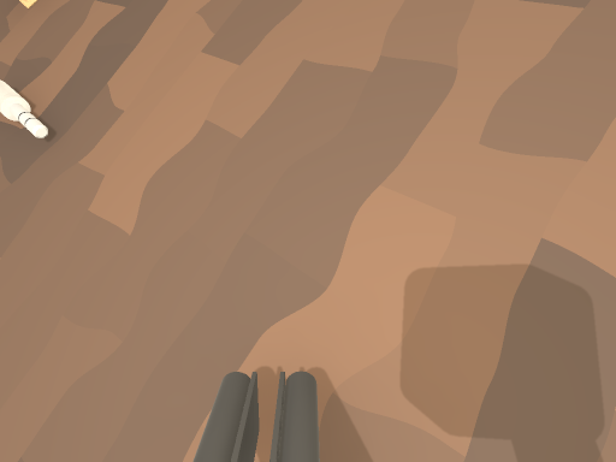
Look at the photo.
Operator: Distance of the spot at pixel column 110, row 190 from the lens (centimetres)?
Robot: 15.6
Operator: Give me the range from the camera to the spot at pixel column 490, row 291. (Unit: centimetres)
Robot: 10.0
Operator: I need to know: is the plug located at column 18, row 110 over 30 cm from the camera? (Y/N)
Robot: N
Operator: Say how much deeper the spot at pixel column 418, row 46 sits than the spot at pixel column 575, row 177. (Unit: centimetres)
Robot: 3.3
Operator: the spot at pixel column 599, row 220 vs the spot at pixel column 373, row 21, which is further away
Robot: spot at pixel column 373, row 21
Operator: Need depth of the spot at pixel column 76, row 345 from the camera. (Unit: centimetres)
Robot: 13.2
